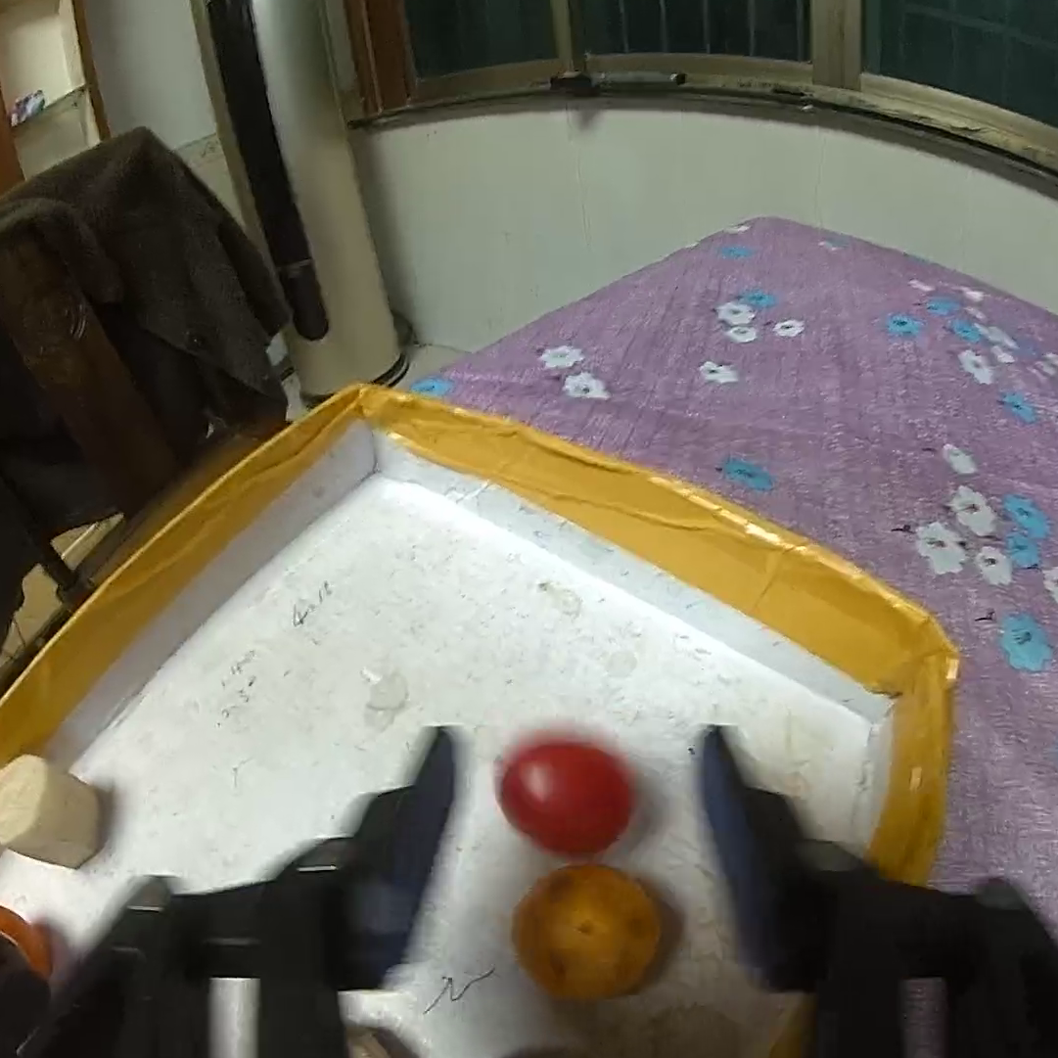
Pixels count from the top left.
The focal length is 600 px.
<question>What would you say the width of the red tomato at <568, 796> is?</question>
<answer>3.0 centimetres</answer>
<question>i need the depth for the red tomato at <568, 796></question>
<answer>12.6 centimetres</answer>
<question>Report the depth value at the orange at <589, 929>.</question>
<answer>10.6 centimetres</answer>
<question>Distance, the red tomato at <568, 796> to the orange at <589, 929>?</question>
<answer>3.1 centimetres</answer>
